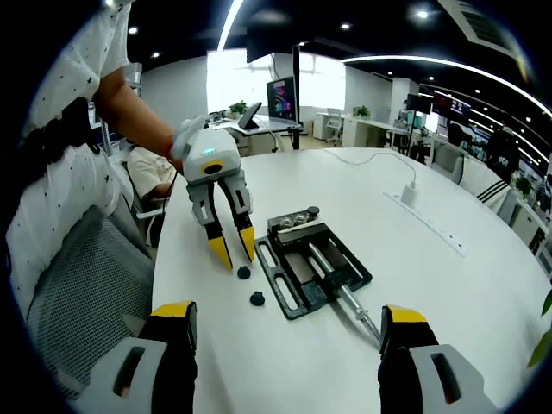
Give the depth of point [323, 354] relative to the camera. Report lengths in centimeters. 15.9 centimeters
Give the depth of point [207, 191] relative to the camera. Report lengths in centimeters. 23.7 centimeters
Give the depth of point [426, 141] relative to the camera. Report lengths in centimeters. 277.5 centimeters
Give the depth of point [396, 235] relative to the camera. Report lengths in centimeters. 32.1 centimeters
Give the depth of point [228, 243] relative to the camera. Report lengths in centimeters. 30.4 centimeters
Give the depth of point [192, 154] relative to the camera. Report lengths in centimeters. 17.9 centimeters
